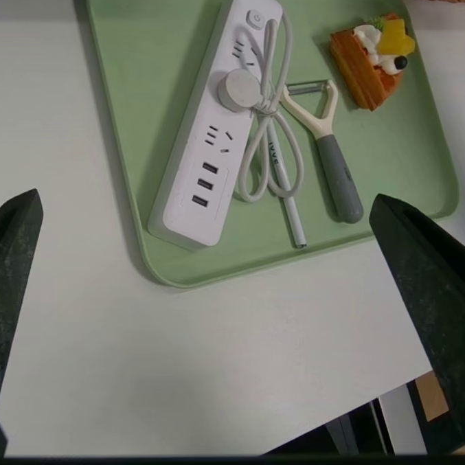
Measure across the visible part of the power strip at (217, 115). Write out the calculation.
Real size ≈ 5.4 cm
Opposite edges: (186, 106), (251, 126)
Apparent size = sqrt((251 - 186)^2 + (126 - 106)^2) = 68 px
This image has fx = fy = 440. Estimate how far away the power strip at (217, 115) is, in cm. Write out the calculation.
Distance from the camera = focal length * real size / apparent size = 440 * 5.4 / 68 = 34.9 cm
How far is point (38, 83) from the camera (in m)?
0.327
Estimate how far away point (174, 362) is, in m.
0.329
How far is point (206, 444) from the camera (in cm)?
32.8
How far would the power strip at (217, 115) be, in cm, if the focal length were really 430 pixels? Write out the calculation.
Distance from the camera = focal length * real size / apparent size = 430 * 5.4 / 68 = 34.1 cm
